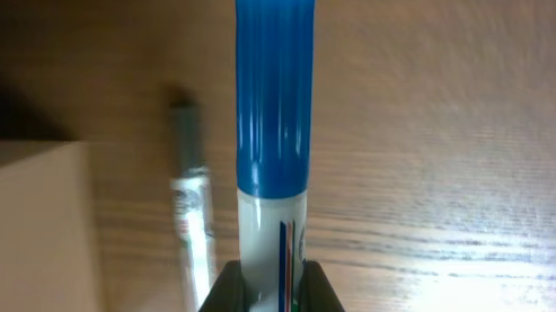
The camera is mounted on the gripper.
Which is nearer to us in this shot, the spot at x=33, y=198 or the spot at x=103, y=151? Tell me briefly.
The spot at x=33, y=198 sits closer.
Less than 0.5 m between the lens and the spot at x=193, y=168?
yes
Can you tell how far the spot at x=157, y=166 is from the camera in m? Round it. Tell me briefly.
Looks like 0.20 m.
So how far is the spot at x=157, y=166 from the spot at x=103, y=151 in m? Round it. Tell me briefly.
About 0.03 m, straight-line.
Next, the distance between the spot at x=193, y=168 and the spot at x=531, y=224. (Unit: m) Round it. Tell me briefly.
approx 0.18 m
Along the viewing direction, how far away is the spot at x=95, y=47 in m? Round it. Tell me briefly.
Its depth is about 0.19 m.
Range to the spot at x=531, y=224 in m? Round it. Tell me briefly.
0.19 m or so.
